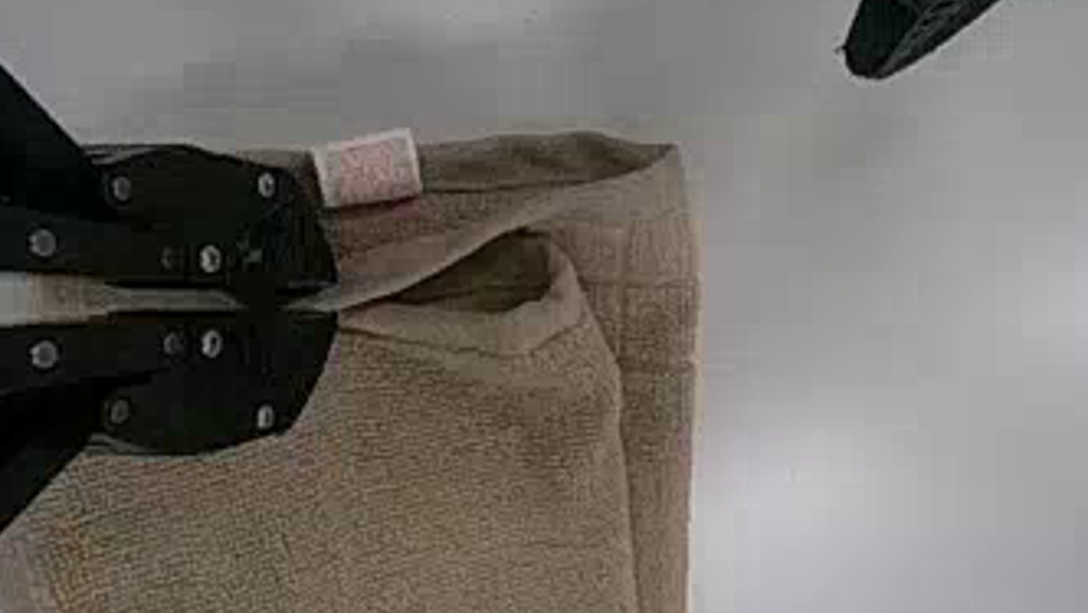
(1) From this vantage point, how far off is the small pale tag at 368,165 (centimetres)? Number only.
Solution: 21.4
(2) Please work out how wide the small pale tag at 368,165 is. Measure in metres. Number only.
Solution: 0.019
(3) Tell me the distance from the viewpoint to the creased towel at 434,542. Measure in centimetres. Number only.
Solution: 24.0
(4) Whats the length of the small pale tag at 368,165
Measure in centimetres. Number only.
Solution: 3.0
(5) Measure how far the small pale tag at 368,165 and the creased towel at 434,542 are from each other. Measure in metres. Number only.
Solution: 0.126
